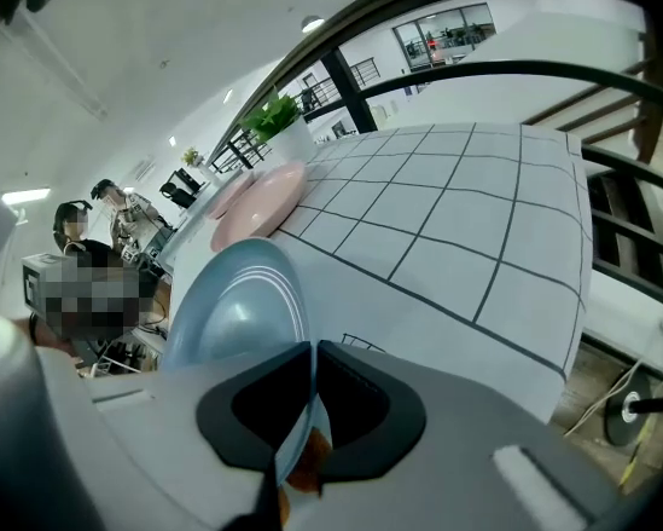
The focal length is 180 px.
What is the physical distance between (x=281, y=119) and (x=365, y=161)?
0.685 feet

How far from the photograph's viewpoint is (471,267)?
0.114 meters

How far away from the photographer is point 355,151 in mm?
301

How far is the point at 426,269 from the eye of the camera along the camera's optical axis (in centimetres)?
13.2

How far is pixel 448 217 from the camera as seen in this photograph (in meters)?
0.144

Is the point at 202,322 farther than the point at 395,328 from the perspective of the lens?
Yes

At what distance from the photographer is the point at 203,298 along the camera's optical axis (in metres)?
0.202

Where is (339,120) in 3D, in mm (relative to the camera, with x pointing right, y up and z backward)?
(305, 4378, -4577)

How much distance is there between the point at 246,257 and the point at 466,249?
20.0cm

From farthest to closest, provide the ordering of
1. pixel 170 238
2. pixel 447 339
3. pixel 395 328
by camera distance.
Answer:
pixel 170 238 > pixel 395 328 > pixel 447 339

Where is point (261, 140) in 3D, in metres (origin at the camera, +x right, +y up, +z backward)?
(-0.159, 0.285, -0.347)

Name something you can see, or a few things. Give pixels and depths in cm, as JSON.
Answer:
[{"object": "blue plate", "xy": [228, 307], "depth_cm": 19.3}]

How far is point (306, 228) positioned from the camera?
9.48 inches

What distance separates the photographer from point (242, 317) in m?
0.180

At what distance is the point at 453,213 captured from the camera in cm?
14.3

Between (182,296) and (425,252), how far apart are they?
0.467 meters

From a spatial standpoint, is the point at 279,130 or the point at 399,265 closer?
the point at 399,265

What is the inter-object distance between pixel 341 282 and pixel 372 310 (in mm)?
41
